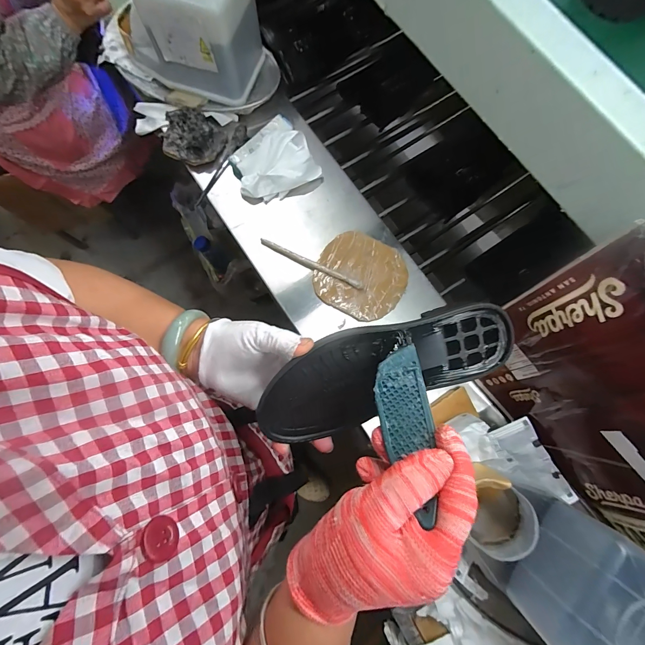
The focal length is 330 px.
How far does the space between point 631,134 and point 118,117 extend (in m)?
1.11

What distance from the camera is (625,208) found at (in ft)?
0.90

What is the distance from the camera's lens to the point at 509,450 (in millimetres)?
470

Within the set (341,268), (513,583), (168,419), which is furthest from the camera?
(341,268)

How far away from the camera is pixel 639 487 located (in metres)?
0.38

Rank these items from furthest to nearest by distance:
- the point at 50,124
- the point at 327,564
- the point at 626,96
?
1. the point at 50,124
2. the point at 626,96
3. the point at 327,564

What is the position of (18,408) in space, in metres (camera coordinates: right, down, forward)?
(-0.159, 0.045, 0.172)

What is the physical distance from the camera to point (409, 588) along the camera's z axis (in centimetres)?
16.9

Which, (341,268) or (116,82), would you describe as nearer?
(341,268)

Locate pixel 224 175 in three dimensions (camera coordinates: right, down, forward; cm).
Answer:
(-18.3, -27.5, 61.6)

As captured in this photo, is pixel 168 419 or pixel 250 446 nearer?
pixel 168 419

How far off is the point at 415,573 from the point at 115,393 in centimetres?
20.0

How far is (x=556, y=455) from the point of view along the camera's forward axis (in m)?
0.48

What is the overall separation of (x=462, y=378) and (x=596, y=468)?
1.027 feet

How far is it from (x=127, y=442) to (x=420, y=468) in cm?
17.5

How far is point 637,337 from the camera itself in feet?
0.96

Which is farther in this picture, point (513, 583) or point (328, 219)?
point (328, 219)

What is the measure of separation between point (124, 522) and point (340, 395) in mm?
165

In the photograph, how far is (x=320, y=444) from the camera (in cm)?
27.9

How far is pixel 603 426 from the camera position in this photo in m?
0.37

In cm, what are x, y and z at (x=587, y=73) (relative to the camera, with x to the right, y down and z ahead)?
(21.1, -19.8, 26.1)

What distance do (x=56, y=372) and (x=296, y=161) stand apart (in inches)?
20.76

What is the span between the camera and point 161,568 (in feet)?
0.63
